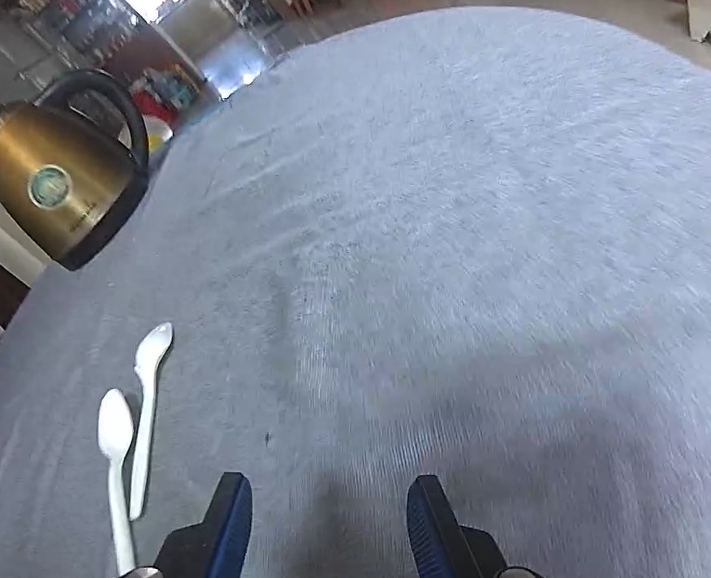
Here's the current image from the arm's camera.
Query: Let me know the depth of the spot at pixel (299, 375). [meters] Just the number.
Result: 0.221
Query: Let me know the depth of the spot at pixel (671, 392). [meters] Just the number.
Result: 0.131
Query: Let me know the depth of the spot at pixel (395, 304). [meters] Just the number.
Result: 0.218
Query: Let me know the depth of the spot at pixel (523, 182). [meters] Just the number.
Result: 0.226
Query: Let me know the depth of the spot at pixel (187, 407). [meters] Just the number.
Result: 0.252
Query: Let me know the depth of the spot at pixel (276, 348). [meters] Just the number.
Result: 0.243
